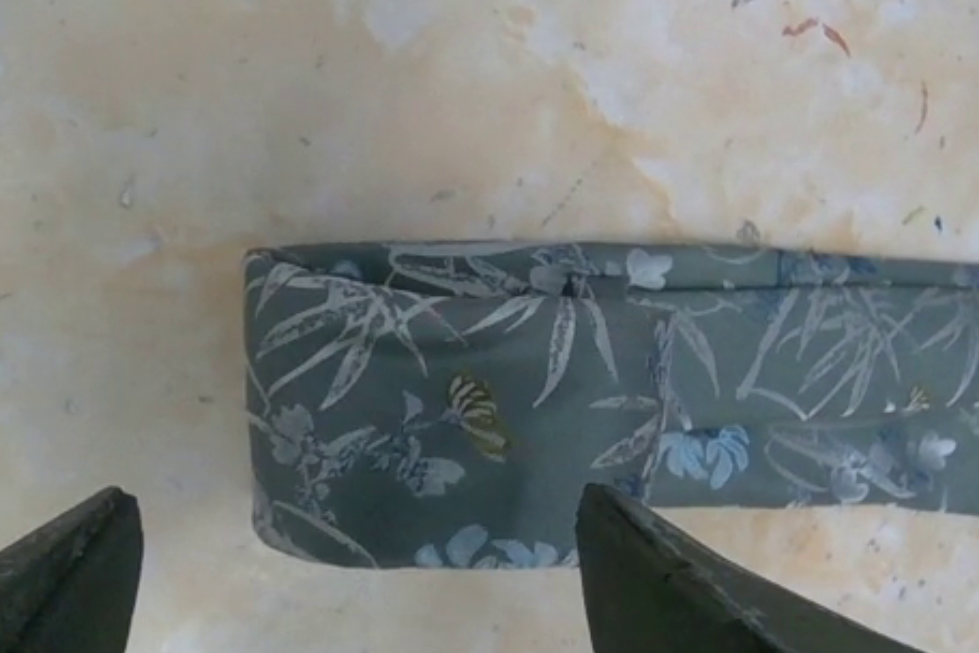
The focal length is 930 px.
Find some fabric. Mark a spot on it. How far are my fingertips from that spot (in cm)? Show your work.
Where the fingertips would meet: pixel (358, 508), depth: about 14.9 cm
Fabric: pixel (486, 374), depth: about 16.9 cm
Forward = object depth - fingertip depth = 16.9 - 14.9 = 2.0 cm
Right of the fingertips: about 2.3 cm
Down from the fingertips: about -2.1 cm
Straight-line distance = sqrt(forward^2 + right^2 + down^2) = sqrt(2.0^2 + 2.3^2 + (-2.1)^2) = 3.7 cm
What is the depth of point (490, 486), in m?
0.17
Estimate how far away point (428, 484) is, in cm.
16.7
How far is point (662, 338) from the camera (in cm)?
18.1
